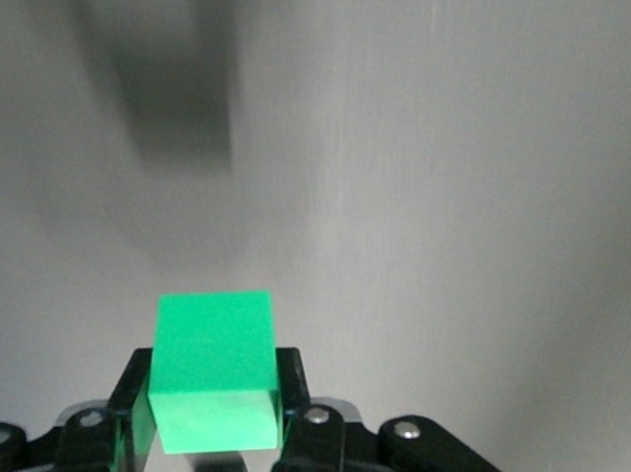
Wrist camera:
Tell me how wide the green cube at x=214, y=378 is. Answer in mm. around 34mm
